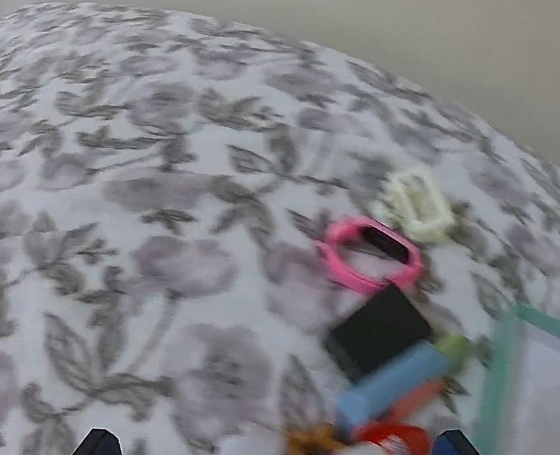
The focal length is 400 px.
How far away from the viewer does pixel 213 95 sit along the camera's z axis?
361mm

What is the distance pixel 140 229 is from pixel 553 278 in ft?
1.080

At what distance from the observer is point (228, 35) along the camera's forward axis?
17.39 inches

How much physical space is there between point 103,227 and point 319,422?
0.630ft

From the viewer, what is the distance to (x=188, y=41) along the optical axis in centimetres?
42.8

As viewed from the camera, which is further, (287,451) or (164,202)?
(164,202)

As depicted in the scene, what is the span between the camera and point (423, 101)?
39.5 cm

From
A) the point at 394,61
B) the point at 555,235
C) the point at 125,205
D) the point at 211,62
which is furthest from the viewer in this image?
the point at 394,61

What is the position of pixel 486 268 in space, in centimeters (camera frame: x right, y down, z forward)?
(15.8, 2.4, 27.4)

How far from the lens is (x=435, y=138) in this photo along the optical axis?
1.176 ft

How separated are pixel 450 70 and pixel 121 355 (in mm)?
436

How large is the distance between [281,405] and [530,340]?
7.37 inches

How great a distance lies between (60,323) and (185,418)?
0.101 meters

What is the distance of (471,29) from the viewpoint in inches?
14.27

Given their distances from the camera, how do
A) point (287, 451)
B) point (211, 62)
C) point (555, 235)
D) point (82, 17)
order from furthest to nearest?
point (82, 17) > point (211, 62) > point (555, 235) > point (287, 451)

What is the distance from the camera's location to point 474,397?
214mm

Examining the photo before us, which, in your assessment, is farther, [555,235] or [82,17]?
[82,17]

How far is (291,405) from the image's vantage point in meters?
0.201

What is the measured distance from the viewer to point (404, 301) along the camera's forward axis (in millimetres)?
215

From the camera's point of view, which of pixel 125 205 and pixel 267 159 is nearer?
pixel 125 205

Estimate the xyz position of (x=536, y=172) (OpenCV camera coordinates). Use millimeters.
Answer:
(271, -75, 361)

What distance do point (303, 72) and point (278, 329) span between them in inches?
11.17

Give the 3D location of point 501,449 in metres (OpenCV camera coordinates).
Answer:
(0.143, 0.130, 0.191)
